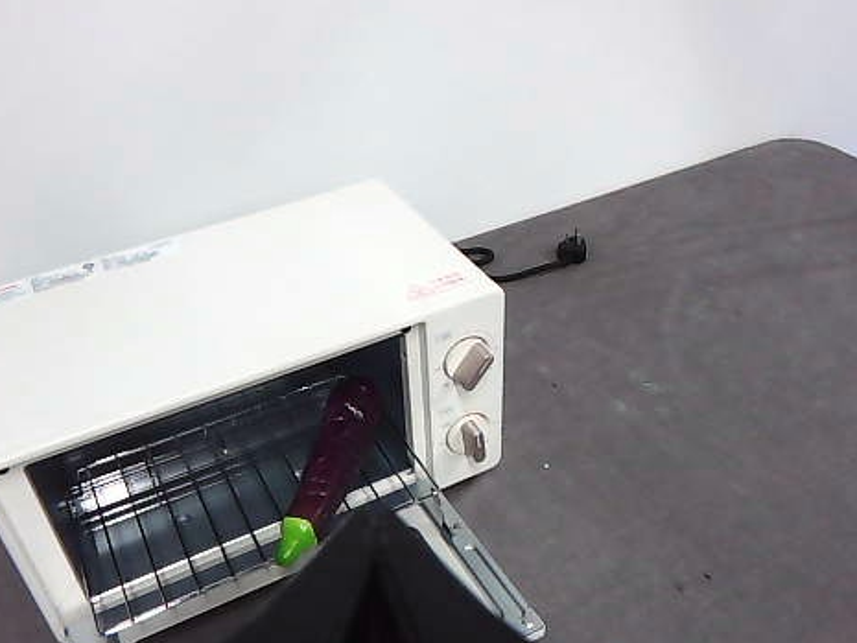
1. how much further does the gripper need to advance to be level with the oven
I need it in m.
0.379 m
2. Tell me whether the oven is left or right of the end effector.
left
